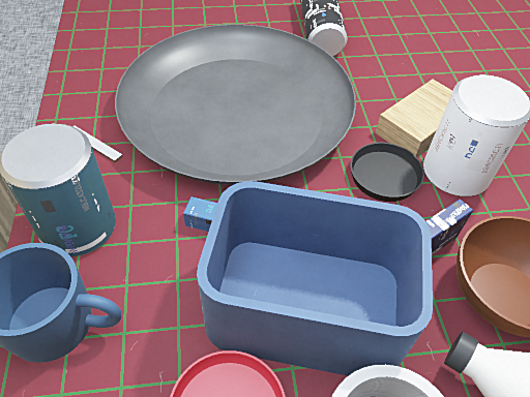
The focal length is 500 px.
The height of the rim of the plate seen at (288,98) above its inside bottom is 3.1 cm.
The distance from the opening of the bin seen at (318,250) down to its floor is 8.4 cm.
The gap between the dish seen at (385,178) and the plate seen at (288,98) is 2.1 cm.
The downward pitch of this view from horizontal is 52 deg.
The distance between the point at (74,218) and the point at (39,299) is 8.1 cm.
